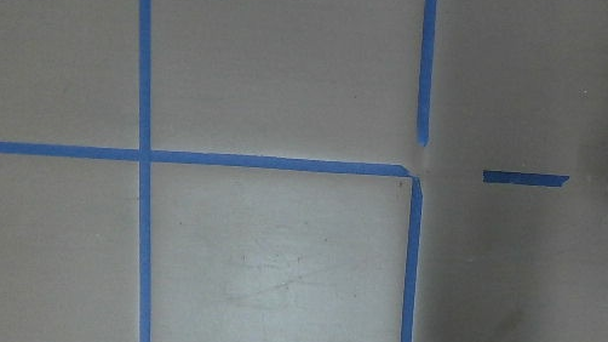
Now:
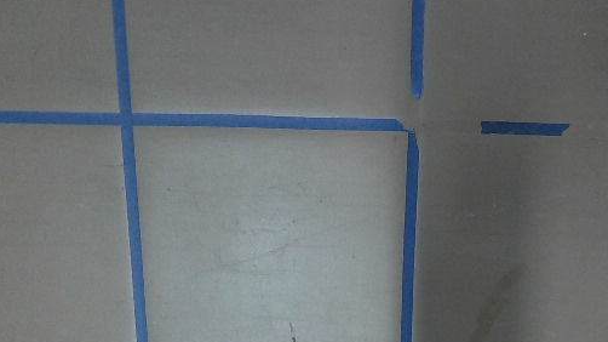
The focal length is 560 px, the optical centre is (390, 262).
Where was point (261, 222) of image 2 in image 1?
[267, 258]
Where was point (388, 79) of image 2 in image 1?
[395, 127]
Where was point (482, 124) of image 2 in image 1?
[485, 173]
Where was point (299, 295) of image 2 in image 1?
[300, 331]
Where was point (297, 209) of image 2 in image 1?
[302, 247]
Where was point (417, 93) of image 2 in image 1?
[422, 142]
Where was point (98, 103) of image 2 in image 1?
[119, 140]
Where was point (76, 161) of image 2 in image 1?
[95, 193]
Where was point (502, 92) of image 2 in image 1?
[504, 144]
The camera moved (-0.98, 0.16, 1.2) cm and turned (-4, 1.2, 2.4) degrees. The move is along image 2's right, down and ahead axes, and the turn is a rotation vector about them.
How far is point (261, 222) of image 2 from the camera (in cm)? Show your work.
Same point in image 1: (267, 258)
Lens distortion: small
Corrected for the turn = (267, 258) rotated by (4, -1.2, -2.4) degrees = (253, 224)
Parallax in x = 253 − 261 = -8 px, too small to triangulate
Estimated depth ≈ 48.4 cm
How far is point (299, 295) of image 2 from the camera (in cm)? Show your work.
Same point in image 1: (300, 331)
Lens distortion: small
Corrected for the turn = (300, 331) rotated by (4, -1.2, -2.4) degrees = (291, 296)
Parallax in x = 291 − 299 = -8 px, too small to triangulate
Estimated depth ≈ 50.0 cm
